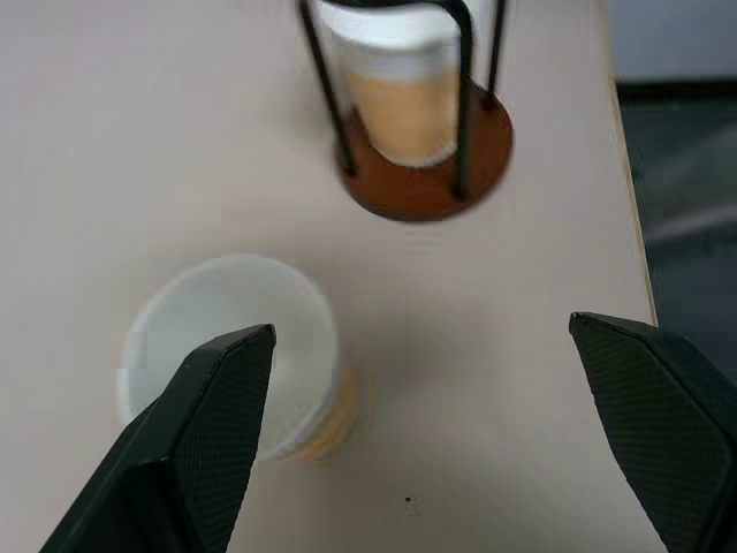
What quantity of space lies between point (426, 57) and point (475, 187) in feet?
0.281

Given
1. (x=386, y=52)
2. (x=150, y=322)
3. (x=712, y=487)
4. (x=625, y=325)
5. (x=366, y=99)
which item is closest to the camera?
(x=712, y=487)

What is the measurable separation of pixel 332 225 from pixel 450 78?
0.331 ft

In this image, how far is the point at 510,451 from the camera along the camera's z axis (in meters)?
0.204

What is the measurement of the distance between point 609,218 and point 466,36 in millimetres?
138

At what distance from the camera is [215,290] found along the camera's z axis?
0.153 meters

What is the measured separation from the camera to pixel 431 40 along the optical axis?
6.93 inches

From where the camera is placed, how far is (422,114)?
21.7cm

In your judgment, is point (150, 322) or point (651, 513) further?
point (150, 322)

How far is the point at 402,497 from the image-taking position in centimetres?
20.3

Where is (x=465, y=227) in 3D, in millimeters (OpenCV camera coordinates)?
(53, -28, 250)

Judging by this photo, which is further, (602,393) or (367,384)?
(367,384)

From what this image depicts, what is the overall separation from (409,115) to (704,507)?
192mm

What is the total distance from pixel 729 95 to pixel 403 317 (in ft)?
3.486

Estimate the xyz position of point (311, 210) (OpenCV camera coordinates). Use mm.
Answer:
(-33, -40, 264)

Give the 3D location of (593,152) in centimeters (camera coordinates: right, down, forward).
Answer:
(13.0, -7.3, 26.0)

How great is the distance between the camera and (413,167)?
0.259m

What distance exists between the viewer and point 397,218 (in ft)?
0.833

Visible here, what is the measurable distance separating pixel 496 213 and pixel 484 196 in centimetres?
1.2

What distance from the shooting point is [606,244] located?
0.239m

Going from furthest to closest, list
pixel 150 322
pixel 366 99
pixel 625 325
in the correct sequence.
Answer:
pixel 366 99
pixel 150 322
pixel 625 325

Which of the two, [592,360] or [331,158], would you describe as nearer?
[592,360]

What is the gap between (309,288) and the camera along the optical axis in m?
0.153
